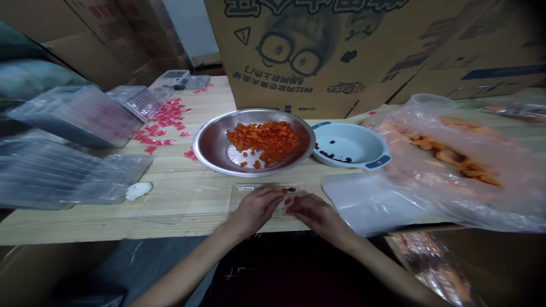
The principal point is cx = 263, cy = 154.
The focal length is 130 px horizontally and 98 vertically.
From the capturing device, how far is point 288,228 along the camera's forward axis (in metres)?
0.349

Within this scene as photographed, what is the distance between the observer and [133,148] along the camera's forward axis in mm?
540

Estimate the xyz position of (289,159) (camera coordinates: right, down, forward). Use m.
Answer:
(0.086, 0.020, 0.443)

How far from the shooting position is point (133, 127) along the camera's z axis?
1.968 feet

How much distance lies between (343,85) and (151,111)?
0.861 metres

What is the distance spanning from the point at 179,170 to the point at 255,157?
26.3cm

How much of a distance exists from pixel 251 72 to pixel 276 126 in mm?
234

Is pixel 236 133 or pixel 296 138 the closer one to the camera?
pixel 296 138

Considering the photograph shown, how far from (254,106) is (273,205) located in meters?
0.479

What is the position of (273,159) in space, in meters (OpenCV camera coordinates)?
(0.034, 0.021, 0.471)

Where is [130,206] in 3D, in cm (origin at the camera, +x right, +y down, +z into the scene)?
(-37.9, 19.6, 38.4)

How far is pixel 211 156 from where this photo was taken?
44.0cm

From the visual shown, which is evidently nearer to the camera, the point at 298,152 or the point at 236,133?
the point at 298,152

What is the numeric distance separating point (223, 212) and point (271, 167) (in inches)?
8.55

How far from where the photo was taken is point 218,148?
467 millimetres

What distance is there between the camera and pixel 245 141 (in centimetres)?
50.8

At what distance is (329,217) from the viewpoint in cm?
25.7

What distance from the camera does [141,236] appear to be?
0.329 meters

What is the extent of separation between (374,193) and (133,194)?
71.7 centimetres

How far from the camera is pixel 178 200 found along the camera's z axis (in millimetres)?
391
